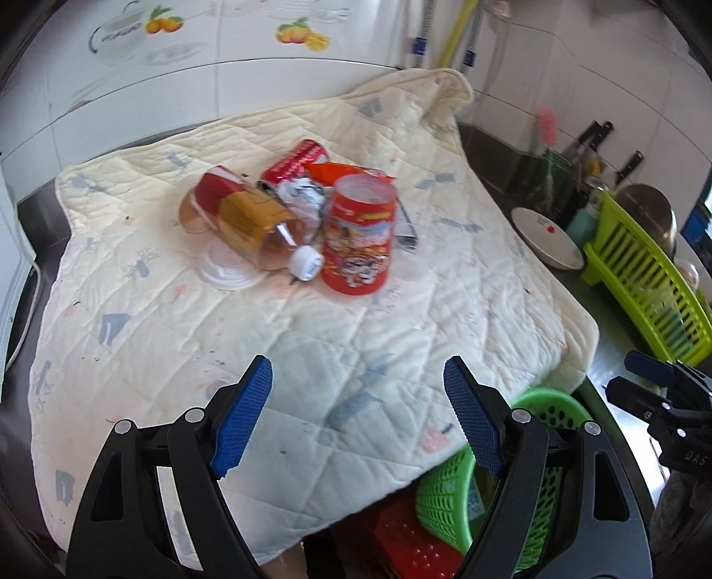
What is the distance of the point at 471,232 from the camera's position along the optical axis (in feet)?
1.368

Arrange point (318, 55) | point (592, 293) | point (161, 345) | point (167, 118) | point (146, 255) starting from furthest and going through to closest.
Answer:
1. point (592, 293)
2. point (318, 55)
3. point (167, 118)
4. point (146, 255)
5. point (161, 345)

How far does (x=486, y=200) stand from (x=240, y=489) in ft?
1.792

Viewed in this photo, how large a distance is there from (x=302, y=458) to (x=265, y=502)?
0.161 feet

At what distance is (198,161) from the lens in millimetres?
367

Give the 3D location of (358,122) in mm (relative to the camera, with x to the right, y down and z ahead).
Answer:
(-1, -285, 413)

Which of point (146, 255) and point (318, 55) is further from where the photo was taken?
point (318, 55)

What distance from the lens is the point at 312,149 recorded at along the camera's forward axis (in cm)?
36.9

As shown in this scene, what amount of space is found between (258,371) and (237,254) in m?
0.221

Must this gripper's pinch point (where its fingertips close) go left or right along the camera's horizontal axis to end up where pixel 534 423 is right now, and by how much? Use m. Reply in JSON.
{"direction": "right", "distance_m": 0.054}

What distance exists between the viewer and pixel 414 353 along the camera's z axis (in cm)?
25.9

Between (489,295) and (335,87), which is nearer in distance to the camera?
(489,295)

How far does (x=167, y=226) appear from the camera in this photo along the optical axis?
324mm

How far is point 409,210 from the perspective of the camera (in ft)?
1.408

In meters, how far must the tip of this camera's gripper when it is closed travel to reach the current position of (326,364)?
0.116

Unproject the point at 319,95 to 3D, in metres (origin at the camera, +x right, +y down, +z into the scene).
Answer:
(-0.073, -0.355, 0.416)

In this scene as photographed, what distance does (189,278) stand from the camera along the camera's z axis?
27.3 centimetres

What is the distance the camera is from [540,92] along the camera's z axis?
0.419 m

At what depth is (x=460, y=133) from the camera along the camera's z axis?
0.617 metres

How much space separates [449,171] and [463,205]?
0.262ft

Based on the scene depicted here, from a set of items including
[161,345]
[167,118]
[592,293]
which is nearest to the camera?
[161,345]

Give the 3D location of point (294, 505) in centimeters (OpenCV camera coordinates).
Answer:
(-4.8, 16.3, 15.4)

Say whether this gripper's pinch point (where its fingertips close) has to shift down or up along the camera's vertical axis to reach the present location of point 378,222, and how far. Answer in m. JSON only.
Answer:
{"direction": "up", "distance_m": 0.089}

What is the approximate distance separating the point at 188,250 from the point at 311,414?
0.253 m

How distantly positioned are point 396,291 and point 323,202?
0.450 ft

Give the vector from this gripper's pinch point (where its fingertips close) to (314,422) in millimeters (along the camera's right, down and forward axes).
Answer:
(-35, 74, 71)

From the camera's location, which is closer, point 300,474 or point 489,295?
point 300,474
